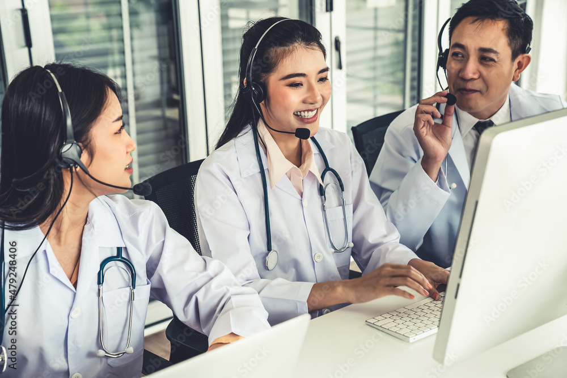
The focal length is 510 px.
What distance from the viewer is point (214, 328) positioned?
110 cm

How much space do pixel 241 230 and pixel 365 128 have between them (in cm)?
72

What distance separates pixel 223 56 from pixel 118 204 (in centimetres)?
152

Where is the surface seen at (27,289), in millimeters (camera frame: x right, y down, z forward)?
(-531, 208, 1062)

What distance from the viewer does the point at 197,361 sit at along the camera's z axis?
1.89ft

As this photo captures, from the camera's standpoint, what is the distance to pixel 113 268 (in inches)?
45.9

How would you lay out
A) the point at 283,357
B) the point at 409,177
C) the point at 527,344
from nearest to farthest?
the point at 283,357 → the point at 527,344 → the point at 409,177

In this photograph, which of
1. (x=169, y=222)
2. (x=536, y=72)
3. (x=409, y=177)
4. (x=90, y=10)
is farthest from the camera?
(x=536, y=72)

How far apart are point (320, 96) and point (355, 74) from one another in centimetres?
184

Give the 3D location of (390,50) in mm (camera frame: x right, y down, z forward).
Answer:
(717, -927, 3412)

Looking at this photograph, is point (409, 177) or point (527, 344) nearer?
point (527, 344)

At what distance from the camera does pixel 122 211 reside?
47.8 inches

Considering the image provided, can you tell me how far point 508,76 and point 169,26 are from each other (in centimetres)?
152

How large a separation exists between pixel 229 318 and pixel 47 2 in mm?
1606

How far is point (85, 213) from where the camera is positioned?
116cm

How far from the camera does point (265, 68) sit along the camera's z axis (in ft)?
4.83

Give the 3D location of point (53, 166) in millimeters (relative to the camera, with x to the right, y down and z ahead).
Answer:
(-465, -45, 1035)

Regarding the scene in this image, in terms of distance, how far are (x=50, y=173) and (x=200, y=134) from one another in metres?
1.50

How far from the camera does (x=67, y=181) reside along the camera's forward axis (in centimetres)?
110

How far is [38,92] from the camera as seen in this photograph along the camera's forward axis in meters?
1.02

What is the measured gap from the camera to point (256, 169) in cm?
146

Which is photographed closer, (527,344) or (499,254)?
(499,254)

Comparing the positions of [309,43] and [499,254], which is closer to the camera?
[499,254]
